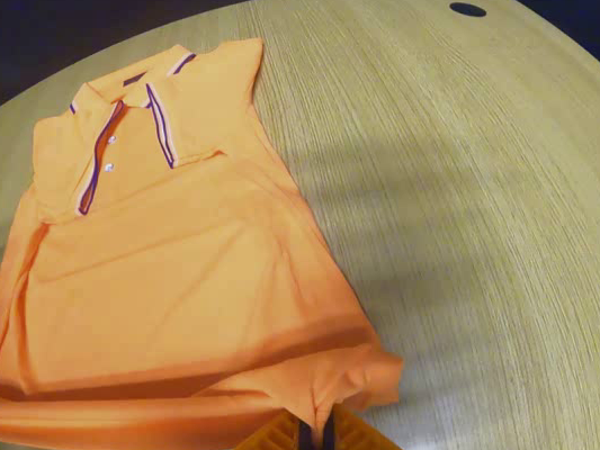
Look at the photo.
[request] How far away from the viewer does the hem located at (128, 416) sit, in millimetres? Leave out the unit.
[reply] 157
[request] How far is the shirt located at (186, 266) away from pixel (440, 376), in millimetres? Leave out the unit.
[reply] 192
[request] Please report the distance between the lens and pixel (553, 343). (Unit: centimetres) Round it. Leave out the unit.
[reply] 18
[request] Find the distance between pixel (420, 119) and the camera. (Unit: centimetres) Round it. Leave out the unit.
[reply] 29
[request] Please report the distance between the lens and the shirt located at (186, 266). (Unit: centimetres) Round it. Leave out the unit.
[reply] 25
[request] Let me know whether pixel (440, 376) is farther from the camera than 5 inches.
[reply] Yes.
